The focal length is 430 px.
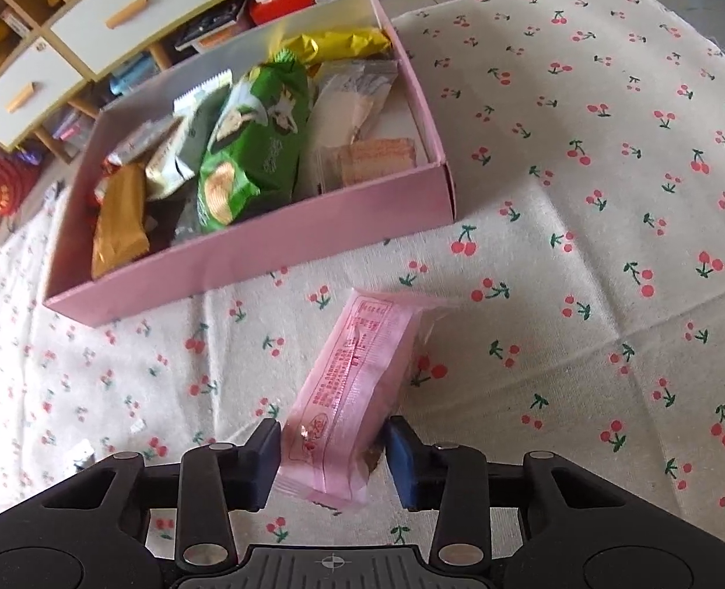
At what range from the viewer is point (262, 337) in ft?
0.713

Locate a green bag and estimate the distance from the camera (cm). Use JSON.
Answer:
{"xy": [252, 151], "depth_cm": 19.5}

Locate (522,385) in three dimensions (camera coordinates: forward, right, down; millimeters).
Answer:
(170, 67, 37)

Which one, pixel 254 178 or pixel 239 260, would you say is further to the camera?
pixel 239 260

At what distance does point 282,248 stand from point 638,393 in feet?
0.585

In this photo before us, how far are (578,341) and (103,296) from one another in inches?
9.89

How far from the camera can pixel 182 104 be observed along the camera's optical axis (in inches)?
10.37

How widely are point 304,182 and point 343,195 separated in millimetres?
48

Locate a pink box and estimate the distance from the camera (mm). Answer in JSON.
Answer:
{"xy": [252, 262], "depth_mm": 220}

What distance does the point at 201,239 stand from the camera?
0.196 meters

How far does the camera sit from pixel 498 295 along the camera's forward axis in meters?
0.190

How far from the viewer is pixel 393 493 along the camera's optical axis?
0.547ft

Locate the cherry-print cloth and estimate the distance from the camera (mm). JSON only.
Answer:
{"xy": [625, 282], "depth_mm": 172}

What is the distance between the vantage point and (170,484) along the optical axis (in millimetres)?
80

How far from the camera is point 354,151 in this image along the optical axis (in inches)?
8.41

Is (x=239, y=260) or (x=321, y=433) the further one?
(x=239, y=260)

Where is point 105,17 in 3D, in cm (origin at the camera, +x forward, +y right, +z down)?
(72.3, -57.3, -65.5)

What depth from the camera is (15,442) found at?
9.85 inches

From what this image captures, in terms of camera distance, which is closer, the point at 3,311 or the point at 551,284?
the point at 551,284

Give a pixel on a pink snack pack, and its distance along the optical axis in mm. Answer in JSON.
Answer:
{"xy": [354, 387], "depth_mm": 131}

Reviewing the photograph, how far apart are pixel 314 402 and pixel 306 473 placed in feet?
0.072
